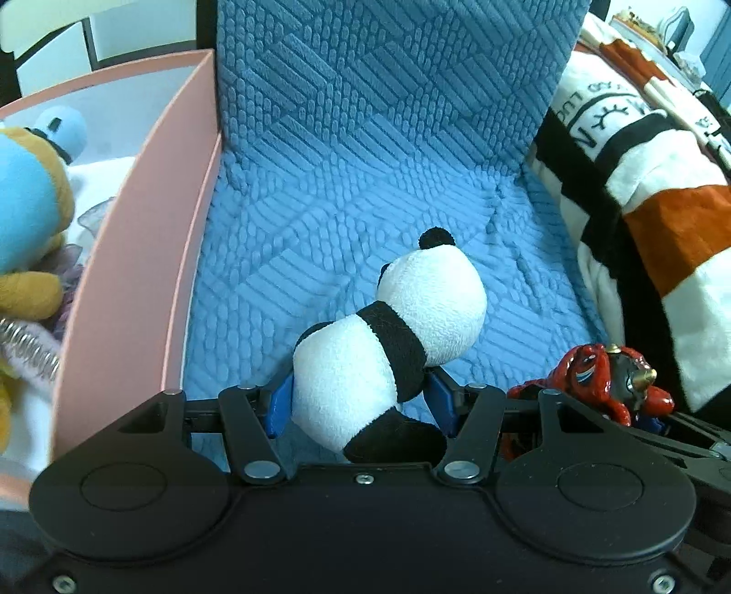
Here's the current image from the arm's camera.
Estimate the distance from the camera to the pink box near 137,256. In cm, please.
About 15.5 centimetres.
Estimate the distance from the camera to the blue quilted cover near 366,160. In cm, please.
About 36.0 centimetres.
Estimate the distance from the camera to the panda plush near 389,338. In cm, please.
About 12.2 centimetres.
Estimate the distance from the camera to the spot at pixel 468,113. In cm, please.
About 34.1 centimetres.
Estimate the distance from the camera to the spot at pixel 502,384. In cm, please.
About 24.0 centimetres.
